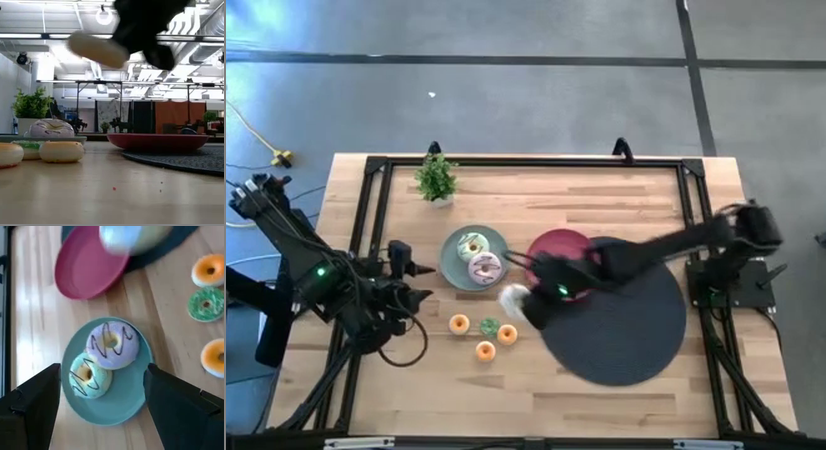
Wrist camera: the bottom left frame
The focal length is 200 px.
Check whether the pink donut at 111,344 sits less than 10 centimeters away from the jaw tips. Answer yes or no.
No
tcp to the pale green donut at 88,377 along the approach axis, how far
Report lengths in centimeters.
22.1
